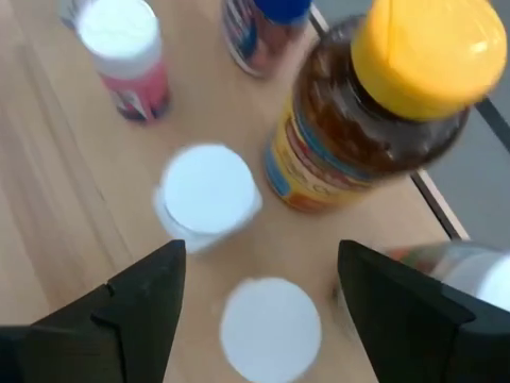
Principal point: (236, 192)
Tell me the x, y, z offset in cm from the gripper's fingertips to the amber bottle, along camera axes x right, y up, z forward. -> (4.2, 4.6, 1.9)
